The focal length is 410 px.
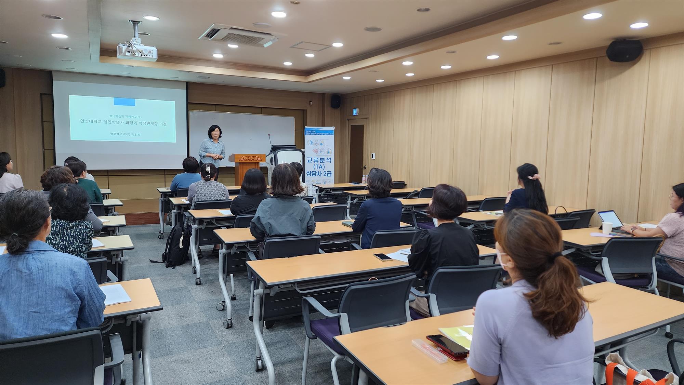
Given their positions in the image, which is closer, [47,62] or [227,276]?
[227,276]

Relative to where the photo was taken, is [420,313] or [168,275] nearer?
[420,313]

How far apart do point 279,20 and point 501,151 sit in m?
4.39

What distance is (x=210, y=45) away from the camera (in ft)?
22.9

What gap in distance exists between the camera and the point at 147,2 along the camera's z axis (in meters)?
4.77

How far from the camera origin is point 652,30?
4840 millimetres

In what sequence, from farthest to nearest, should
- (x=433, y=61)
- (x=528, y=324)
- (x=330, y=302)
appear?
(x=433, y=61) > (x=330, y=302) > (x=528, y=324)

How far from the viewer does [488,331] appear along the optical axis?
1.29 meters

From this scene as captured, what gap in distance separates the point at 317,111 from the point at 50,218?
394 inches

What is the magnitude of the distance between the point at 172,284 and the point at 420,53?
4.72m

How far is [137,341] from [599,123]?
243 inches

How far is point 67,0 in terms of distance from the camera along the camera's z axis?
3994mm

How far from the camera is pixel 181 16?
5355mm

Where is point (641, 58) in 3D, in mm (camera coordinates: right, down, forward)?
(3873, -1734, 5285)

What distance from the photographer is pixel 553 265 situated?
1.25 metres

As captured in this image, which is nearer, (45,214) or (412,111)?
(45,214)

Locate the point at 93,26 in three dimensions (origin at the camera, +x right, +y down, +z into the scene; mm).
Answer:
(-2995, -2008, 4926)

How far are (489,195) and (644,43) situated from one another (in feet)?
10.6

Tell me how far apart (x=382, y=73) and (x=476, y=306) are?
7.28 meters

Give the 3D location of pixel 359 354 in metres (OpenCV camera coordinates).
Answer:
(0.07, 0.64, 1.62)

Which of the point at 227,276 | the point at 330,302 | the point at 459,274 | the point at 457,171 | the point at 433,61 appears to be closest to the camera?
the point at 459,274

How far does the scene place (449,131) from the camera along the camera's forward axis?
8344mm

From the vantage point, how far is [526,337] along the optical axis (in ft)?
4.10
